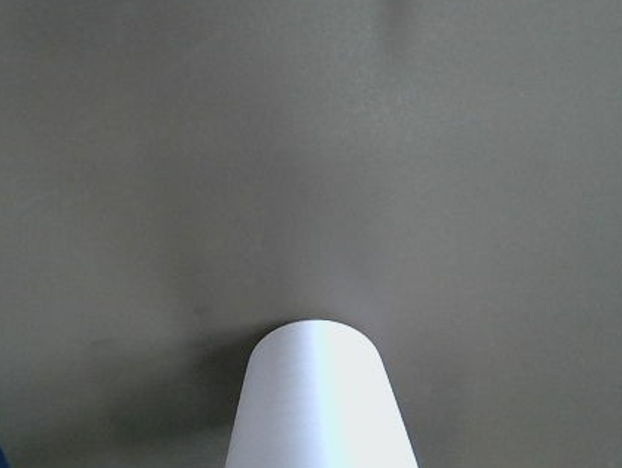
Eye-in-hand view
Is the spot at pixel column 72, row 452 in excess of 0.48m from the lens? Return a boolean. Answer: false
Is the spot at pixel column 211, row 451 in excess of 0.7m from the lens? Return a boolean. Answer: false
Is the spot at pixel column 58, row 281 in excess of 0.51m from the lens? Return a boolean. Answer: false
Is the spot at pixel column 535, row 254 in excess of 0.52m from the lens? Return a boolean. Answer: false
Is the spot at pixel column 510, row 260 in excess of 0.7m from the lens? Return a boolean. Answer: false
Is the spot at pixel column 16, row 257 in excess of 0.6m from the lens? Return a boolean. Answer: false
